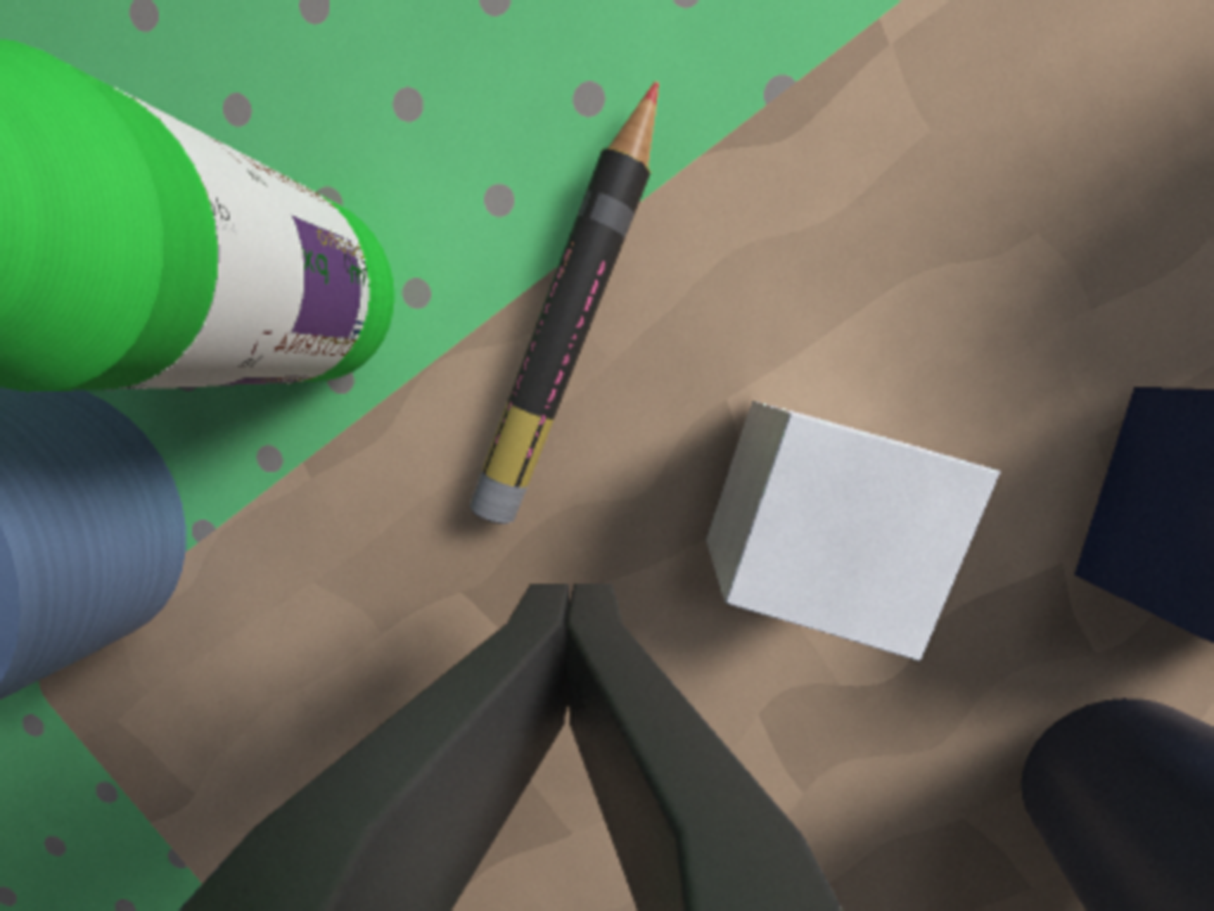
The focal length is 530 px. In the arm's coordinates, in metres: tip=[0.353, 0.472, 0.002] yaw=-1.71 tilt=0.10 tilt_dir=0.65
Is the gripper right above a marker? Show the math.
Marker: at (567, 316)
Spot straight below the gripper: (596, 552)
Error right in the image ≈ -0.005 m
Error up in the image ≈ 0.071 m
Image right, in the arm's axes = (cos(yaw), sin(yaw)) = (cos(-1.71), sin(-1.71)) = (-0.139, -0.990)
Image up, in the arm's axes = (-sin(yaw), cos(yaw)) = (0.990, -0.139)
Move = error right · image right + error up · image up = -0.005 · (-0.139, -0.990) + 0.071 · (0.990, -0.139) = (0.071, -0.005) m
New position = tip + move = (0.353, 0.472) + (0.071, -0.005) = (0.424, 0.467) m
Length of the move = √(0.071² + (-0.005)²) = 0.071 m
Lined up (within 0.02 m)? 0.071 ≥ 0.02, so no
